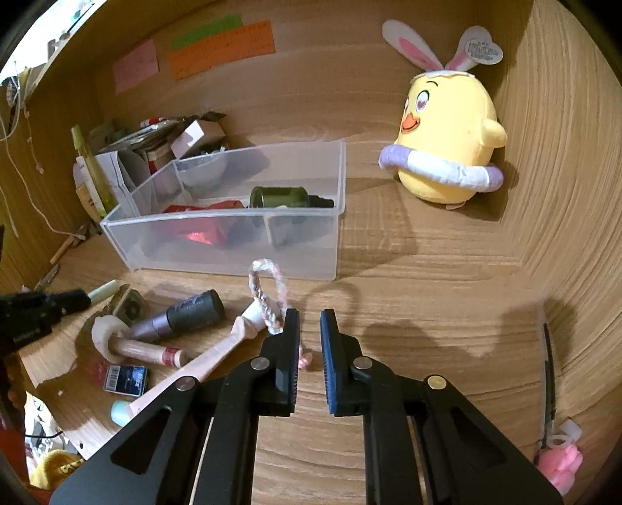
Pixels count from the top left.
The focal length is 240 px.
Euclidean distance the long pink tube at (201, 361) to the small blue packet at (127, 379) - 0.081 meters
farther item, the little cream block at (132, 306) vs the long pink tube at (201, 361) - the little cream block
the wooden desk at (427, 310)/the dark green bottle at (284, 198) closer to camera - the wooden desk
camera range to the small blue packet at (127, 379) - 0.136 meters
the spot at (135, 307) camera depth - 0.187 meters
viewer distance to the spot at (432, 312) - 0.170 meters
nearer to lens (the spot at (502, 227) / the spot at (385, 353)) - the spot at (385, 353)
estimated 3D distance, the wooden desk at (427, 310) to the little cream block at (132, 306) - 0.266 meters
